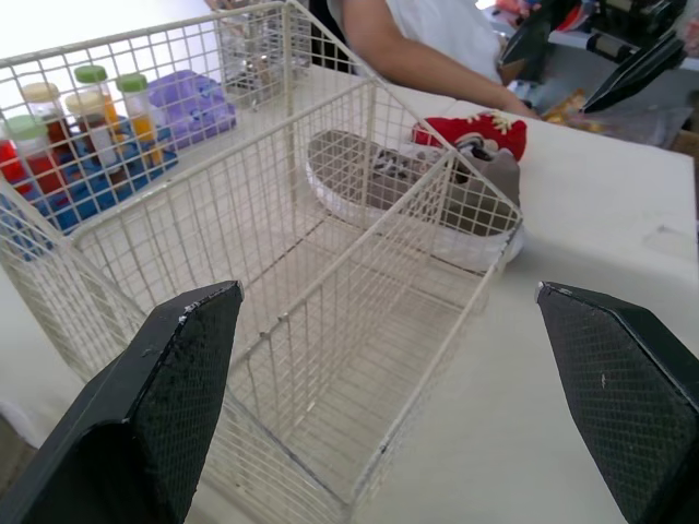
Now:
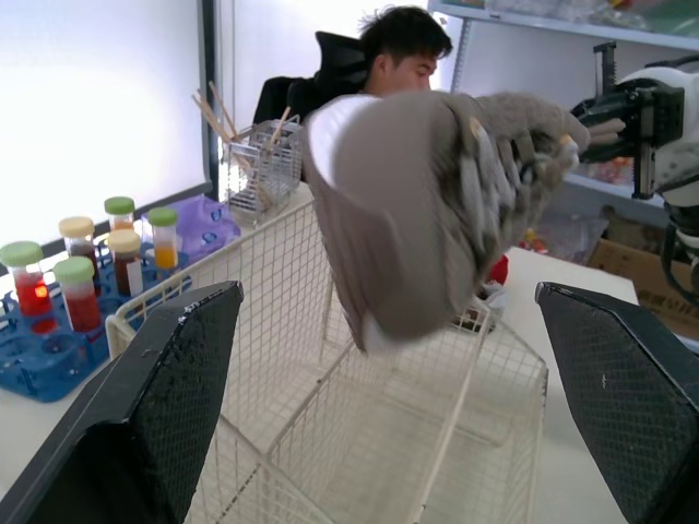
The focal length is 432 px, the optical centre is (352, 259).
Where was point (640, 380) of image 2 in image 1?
on the gripper
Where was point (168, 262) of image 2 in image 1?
[146, 133]
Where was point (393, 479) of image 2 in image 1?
[345, 340]
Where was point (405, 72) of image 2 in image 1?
out of view
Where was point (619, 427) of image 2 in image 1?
on the gripper
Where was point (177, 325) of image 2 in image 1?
on the gripper
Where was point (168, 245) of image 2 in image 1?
[144, 114]
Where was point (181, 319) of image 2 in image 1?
on the gripper
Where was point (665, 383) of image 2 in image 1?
on the gripper
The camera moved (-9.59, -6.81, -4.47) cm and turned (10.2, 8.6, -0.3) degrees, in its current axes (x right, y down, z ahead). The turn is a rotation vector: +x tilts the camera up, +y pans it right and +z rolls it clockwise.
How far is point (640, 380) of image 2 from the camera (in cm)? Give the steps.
In image 1: it moves with the camera, so can't triangulate
Depth by eye ≈ 6.5 cm
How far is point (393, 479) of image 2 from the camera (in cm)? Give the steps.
In image 1: (345, 340)
Lens distortion: small
With the camera's turn undone = (345, 340) rotated by (-10.2, -8.6, 0.3) degrees = (277, 425)
Shift in x = 277 - 393 = -116 px
Pixels from centre = 277 - 352 = -75 px
Depth = (focal length * move right - pixels from centre * move ahead) / shift = (432 * (-9.59) - (-75) * (-4.47)) / (-116) = (-4142.88 - 335.25) / (-116) = -4478.13 / (-116) = 38.6 cm
